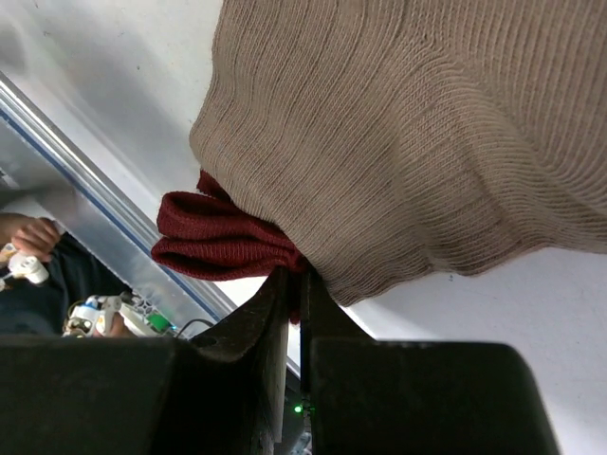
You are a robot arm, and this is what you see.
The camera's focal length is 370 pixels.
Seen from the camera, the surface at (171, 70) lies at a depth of 117 mm.
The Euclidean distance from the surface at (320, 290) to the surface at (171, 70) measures 83 mm.
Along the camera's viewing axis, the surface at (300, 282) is 126 mm out.
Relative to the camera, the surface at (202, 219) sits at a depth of 130 mm.
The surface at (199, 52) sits 103 mm from the camera.
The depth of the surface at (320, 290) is 113 mm.
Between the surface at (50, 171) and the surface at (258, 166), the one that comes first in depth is the surface at (258, 166).
